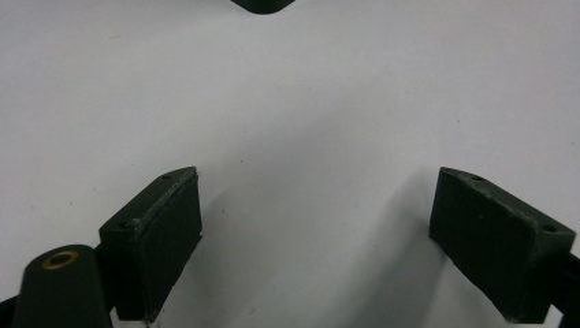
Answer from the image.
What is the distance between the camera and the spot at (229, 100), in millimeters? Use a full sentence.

In camera coordinates, the spot at (229, 100) has a depth of 124 mm.

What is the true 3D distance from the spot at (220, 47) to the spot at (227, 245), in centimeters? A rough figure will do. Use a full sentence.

Between the spot at (220, 47) and the spot at (227, 245), the distance is 10 cm.

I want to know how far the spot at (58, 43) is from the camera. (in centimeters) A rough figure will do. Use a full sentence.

In camera coordinates, the spot at (58, 43) has a depth of 15 cm.

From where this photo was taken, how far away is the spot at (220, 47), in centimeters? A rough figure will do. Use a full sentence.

The distance between the lens and the spot at (220, 47) is 15 cm.

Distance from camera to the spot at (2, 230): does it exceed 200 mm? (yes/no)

No.

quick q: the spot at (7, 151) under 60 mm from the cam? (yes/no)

No.

